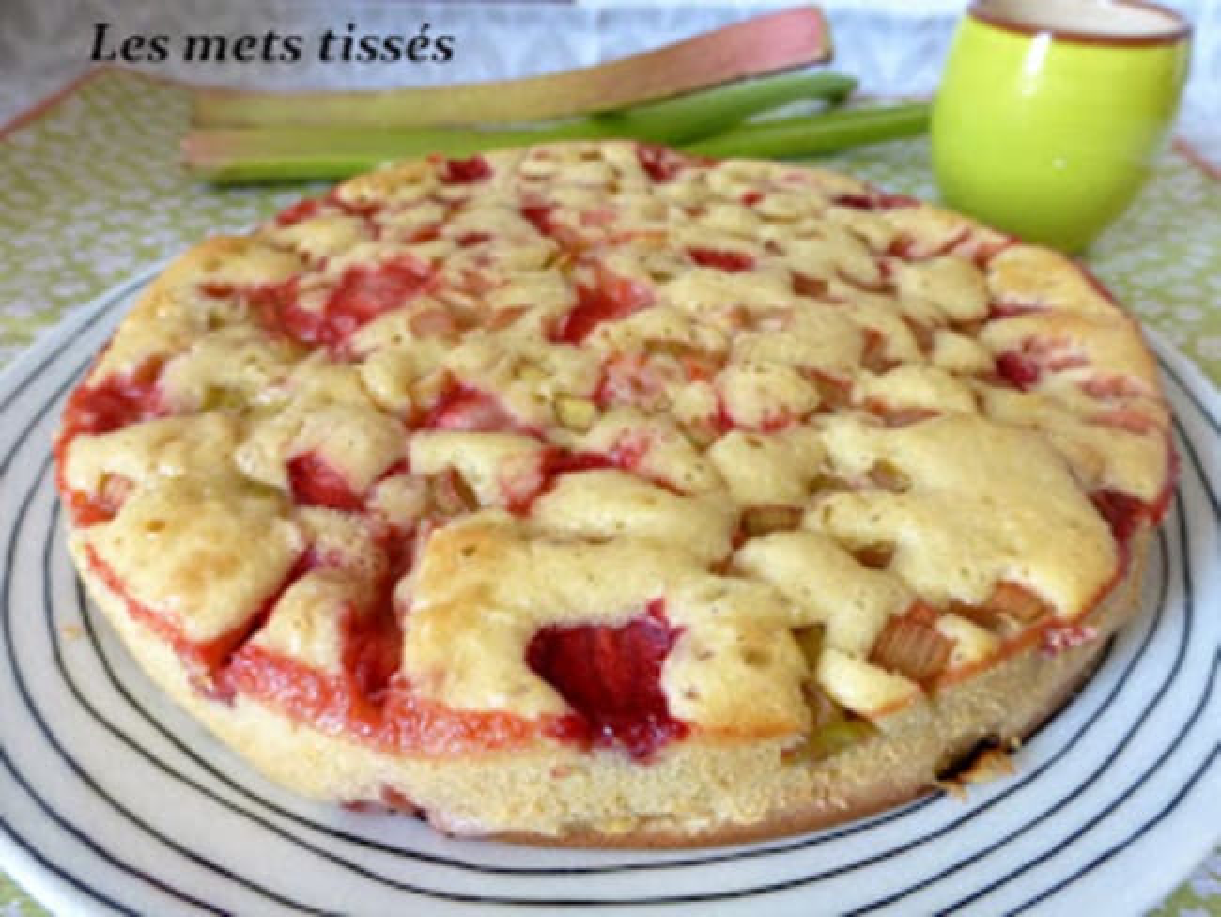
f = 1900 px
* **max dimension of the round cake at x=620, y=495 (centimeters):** 23.5
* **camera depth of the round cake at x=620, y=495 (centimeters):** 39.5
